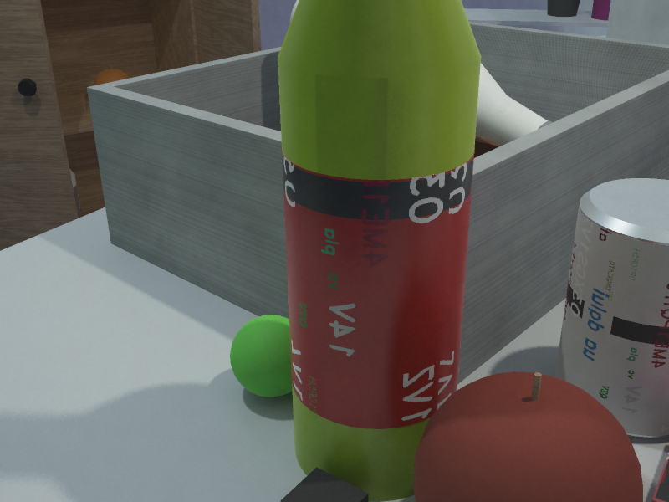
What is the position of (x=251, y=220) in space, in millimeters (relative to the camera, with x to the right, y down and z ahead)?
(-49, -18, 447)

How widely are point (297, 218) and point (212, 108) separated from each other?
331 millimetres

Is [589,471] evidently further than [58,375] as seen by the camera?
No

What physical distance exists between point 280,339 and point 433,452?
0.13 meters

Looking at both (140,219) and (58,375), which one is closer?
(58,375)

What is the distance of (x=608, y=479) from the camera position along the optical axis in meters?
0.25

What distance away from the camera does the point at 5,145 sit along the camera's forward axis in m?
1.24

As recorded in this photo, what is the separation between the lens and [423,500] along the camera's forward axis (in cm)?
27.4

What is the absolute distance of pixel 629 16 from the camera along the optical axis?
82.2 cm

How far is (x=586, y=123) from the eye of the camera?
1.433ft

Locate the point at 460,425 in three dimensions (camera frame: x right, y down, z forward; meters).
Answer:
(0.045, 0.062, 0.269)

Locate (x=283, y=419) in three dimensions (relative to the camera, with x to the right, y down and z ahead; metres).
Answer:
(-0.026, 0.086, 0.383)

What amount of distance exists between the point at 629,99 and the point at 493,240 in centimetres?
16.1

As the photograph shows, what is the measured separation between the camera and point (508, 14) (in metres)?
1.51

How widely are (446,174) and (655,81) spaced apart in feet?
1.04

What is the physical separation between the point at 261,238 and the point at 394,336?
17.1 cm

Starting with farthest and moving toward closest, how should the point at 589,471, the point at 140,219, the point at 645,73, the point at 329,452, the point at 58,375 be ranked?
1. the point at 645,73
2. the point at 140,219
3. the point at 58,375
4. the point at 329,452
5. the point at 589,471

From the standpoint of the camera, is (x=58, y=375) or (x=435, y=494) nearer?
(x=435, y=494)

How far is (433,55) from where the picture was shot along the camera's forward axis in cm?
25.3

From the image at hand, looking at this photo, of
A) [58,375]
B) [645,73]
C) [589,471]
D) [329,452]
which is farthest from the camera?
[645,73]

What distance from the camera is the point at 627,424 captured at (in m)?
0.36

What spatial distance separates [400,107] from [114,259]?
352mm

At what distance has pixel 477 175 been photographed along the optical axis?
0.36 meters
